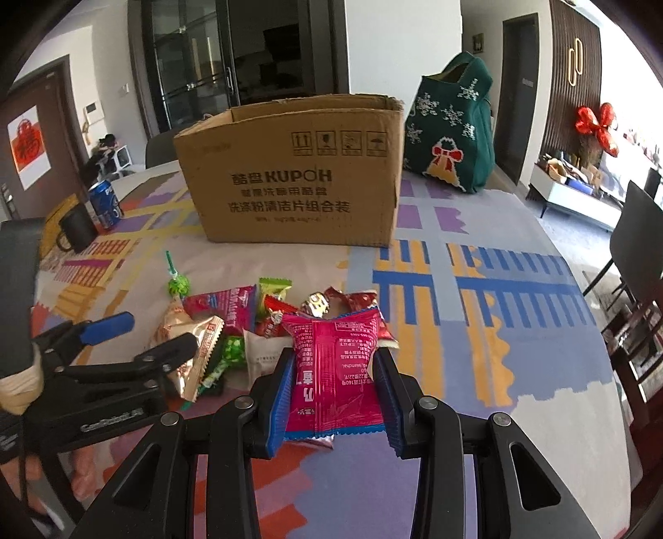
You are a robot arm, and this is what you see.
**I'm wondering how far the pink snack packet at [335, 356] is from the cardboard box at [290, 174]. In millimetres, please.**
Approximately 173 mm.

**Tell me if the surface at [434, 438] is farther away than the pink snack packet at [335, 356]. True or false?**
False.

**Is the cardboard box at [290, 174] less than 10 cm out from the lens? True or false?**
False.

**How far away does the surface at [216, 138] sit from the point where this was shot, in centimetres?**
Approximately 18.8 cm.

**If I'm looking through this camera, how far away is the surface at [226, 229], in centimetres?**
Approximately 27.4 cm.

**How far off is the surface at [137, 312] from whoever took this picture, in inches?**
Approximately 8.7 in.

